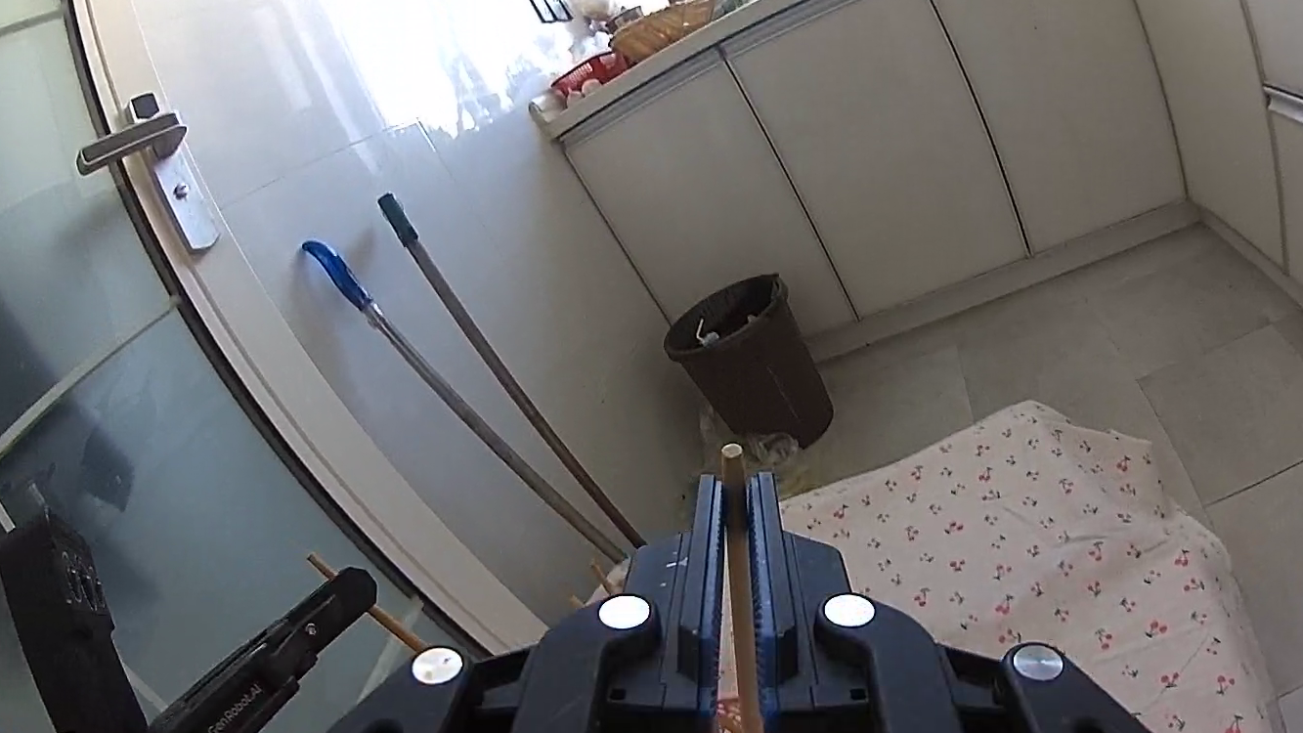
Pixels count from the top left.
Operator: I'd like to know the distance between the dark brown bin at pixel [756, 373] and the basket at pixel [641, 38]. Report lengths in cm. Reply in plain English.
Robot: Measured in 3D, the distance from the dark brown bin at pixel [756, 373] to the basket at pixel [641, 38] is 73.8 cm.
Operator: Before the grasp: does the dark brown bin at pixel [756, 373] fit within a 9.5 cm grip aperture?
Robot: No
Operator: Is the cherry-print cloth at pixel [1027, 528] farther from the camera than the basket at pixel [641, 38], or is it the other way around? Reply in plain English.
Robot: In this photo, of the cherry-print cloth at pixel [1027, 528] and the basket at pixel [641, 38], the more distant one is the basket.
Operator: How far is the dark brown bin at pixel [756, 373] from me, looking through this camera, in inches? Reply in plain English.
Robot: In camera coordinates, the dark brown bin at pixel [756, 373] has a depth of 42.2 in.
